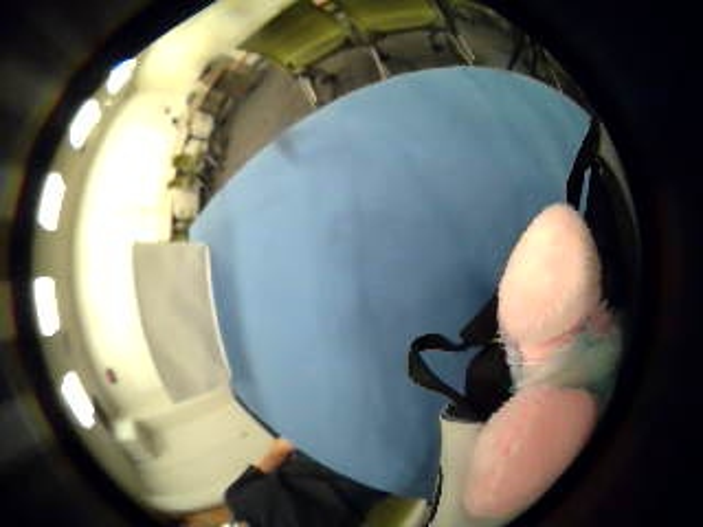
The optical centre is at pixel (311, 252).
<question>I'd like the distance from the camera to the spot at (255,380). (Unit: cm) Roughly is fine. Tell me briefly.</question>
<answer>Approximately 23 centimeters.</answer>
<question>I'd like the distance from the camera to the spot at (174,165). (Unit: cm) Roughly is fine. Tell me briefly.</question>
<answer>Approximately 179 centimeters.</answer>
<question>I'd like the distance from the camera to the spot at (198,378). (Unit: cm) Roughly is fine. Tell me briefly.</question>
<answer>Approximately 25 centimeters.</answer>
